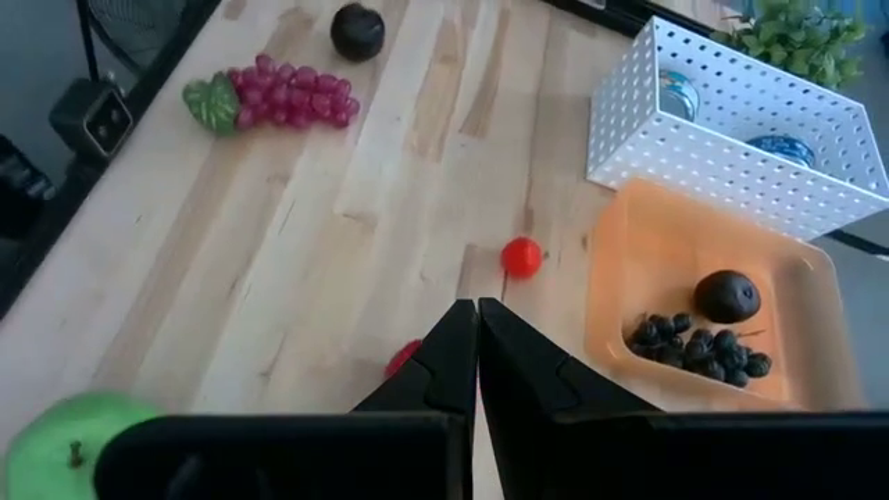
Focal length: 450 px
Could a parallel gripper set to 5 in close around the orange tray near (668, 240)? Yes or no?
no
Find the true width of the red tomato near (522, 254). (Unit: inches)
1.5 in
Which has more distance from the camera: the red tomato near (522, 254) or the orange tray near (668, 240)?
the orange tray
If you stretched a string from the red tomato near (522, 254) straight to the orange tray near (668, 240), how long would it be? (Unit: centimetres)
21.1 cm
